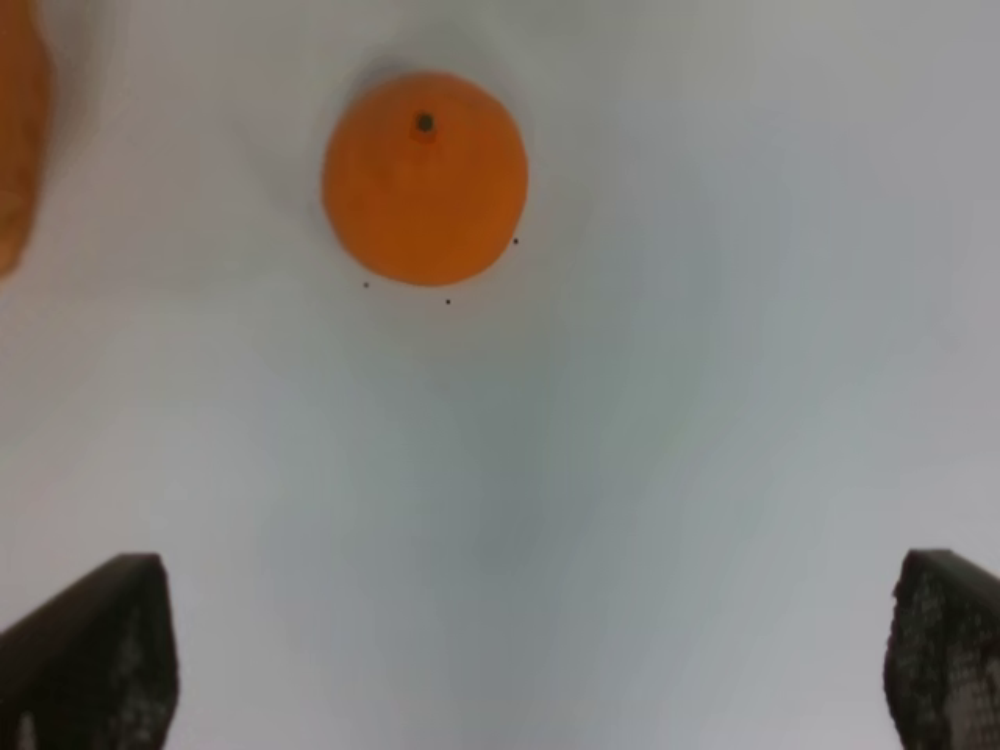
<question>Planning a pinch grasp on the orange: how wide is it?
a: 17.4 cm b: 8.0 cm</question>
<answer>b</answer>
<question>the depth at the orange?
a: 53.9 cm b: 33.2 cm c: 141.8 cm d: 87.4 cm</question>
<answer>b</answer>
